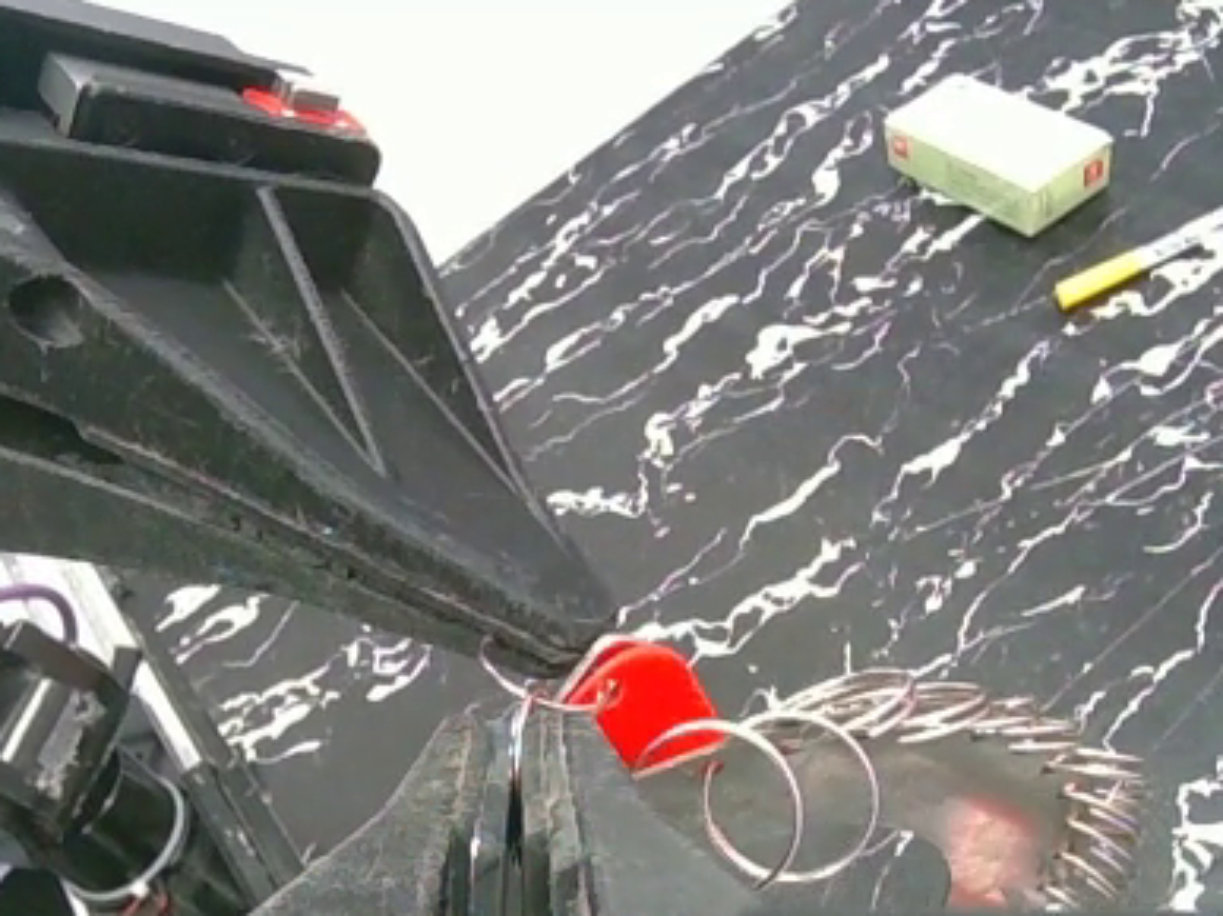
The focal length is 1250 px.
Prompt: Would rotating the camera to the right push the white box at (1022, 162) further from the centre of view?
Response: no

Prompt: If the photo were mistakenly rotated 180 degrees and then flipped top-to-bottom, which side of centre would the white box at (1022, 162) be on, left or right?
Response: left

